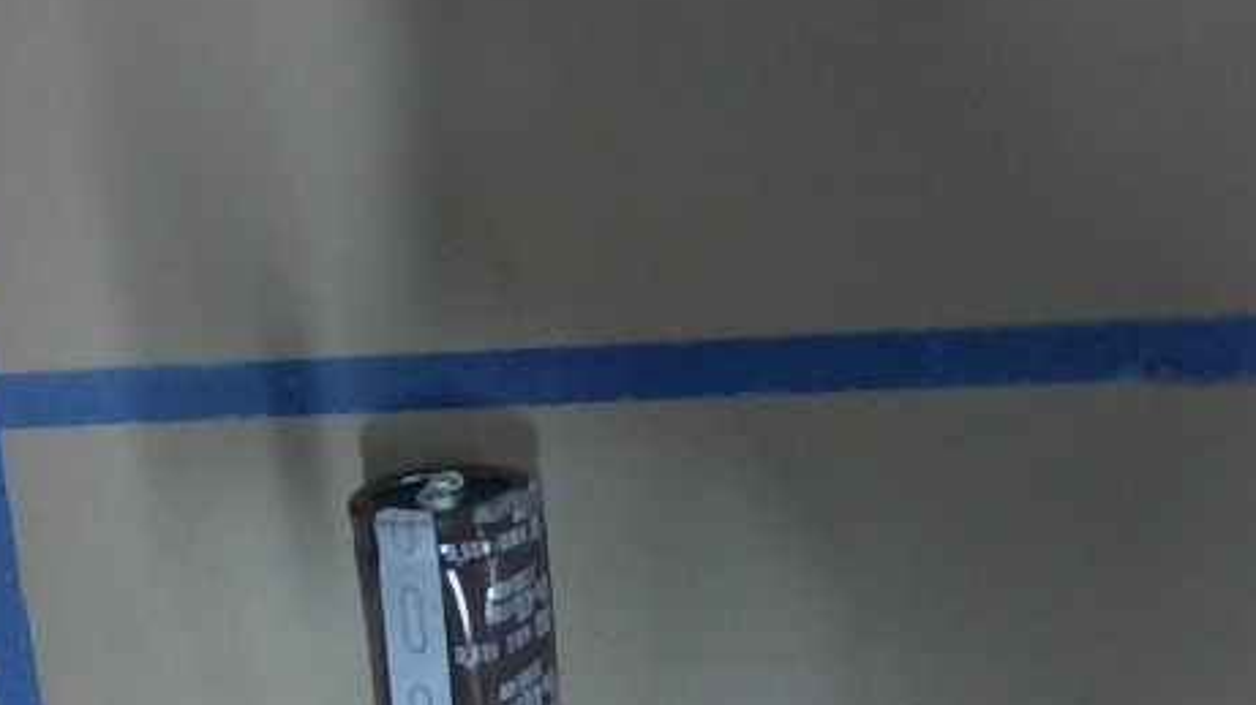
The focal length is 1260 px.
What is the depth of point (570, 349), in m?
0.206
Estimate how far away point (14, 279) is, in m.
0.213
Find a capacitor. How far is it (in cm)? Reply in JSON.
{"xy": [456, 646], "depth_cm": 18.8}
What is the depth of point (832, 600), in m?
0.212
